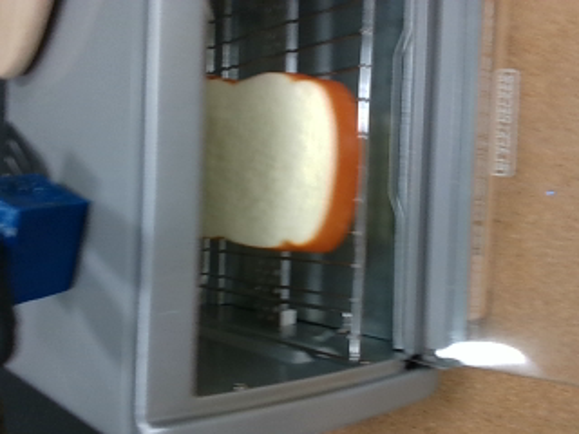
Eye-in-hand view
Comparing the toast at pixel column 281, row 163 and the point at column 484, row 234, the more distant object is the point at column 484, row 234.
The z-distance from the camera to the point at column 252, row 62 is 42 centimetres.
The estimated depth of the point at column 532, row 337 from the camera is 36 centimetres.
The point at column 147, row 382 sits 24 centimetres from the camera.
